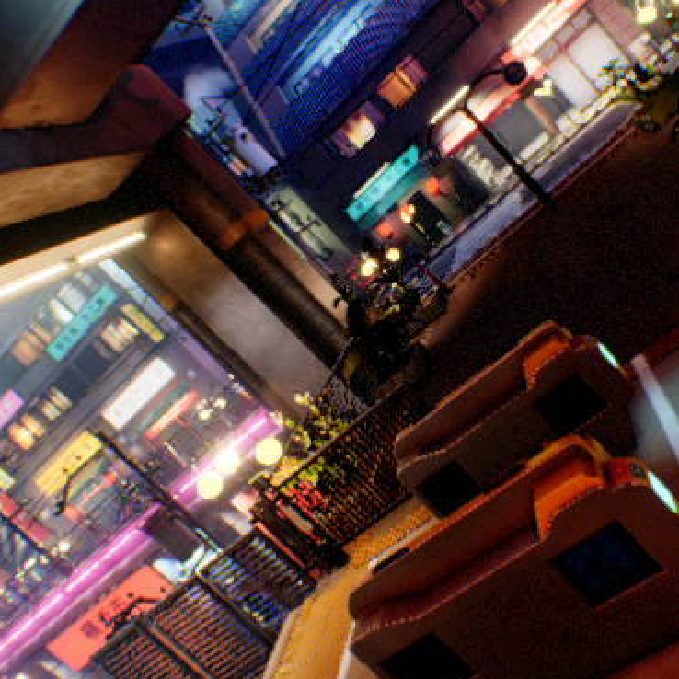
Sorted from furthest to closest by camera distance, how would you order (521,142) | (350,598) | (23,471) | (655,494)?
(23,471) → (521,142) → (350,598) → (655,494)

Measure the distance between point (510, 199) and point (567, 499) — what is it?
2023 cm

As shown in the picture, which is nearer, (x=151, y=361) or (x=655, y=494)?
(x=655, y=494)

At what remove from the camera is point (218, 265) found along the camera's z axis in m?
14.1

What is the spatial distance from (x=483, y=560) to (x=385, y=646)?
863 mm

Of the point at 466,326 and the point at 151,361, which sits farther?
the point at 151,361

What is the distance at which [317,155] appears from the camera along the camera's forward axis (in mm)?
25093

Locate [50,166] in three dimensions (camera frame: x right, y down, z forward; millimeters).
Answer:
(-4411, -2737, 9496)

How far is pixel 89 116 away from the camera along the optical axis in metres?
10.9

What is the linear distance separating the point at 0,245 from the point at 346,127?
18801 millimetres

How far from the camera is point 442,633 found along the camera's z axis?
371 cm

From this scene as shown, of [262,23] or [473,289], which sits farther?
[262,23]

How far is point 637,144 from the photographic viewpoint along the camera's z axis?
1176 cm

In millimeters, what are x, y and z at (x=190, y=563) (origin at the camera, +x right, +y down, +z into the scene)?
(-4751, 7262, 21160)

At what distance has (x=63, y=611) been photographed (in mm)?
24811

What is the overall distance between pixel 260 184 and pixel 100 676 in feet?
66.5

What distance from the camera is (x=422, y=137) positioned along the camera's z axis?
80.4 feet

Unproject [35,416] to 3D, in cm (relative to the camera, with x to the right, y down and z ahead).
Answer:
(-1729, 417, 3728)

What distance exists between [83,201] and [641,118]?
11.4 meters

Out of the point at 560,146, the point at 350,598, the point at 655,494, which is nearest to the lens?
the point at 655,494

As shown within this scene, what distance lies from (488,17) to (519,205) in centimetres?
943

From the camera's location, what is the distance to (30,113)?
31.2 ft

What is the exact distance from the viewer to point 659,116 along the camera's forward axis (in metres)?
8.19
